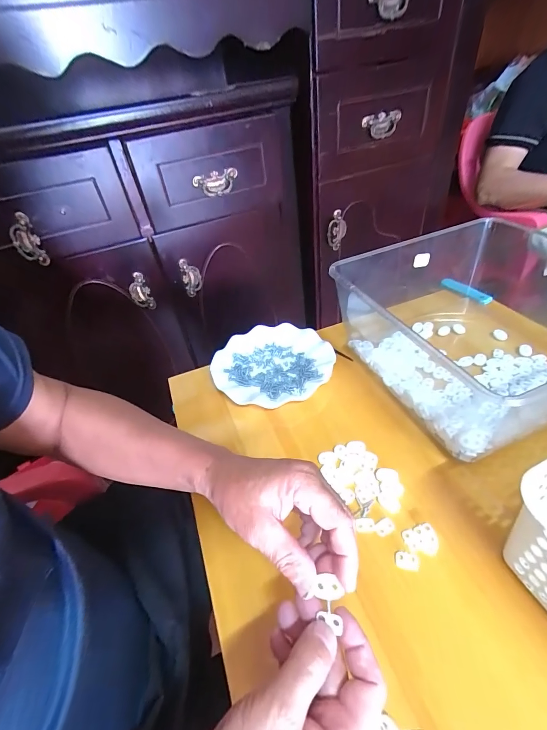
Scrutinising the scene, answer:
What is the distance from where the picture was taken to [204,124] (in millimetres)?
585

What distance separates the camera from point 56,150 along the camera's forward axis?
53.1 cm

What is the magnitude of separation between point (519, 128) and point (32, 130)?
3.801ft

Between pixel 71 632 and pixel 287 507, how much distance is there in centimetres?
18.3

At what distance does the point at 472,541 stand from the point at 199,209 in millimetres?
690

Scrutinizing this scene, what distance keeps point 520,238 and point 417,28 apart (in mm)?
689

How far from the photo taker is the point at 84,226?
2.035ft

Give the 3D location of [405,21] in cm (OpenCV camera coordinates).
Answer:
(24.2, -63.1, 61.7)

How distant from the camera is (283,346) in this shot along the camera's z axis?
567 mm

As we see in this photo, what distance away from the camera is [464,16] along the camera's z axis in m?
0.668

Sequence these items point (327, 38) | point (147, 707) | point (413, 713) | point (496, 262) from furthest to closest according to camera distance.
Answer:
point (496, 262) → point (327, 38) → point (147, 707) → point (413, 713)

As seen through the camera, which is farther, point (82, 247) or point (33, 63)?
point (82, 247)

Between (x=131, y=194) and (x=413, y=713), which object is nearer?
(x=413, y=713)

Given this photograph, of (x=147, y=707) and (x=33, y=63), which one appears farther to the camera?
(x=33, y=63)

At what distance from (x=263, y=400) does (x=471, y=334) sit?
37.2cm

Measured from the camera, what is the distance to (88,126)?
0.537 metres

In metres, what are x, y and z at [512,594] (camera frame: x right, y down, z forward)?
(0.207, 0.198, 0.291)

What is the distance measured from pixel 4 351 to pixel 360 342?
444mm

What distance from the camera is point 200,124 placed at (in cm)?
58.4

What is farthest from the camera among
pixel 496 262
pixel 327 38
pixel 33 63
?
pixel 496 262

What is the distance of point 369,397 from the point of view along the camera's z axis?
1.551ft

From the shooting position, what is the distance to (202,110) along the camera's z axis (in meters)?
0.565

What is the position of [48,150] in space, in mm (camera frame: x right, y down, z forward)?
(-354, -337, 528)
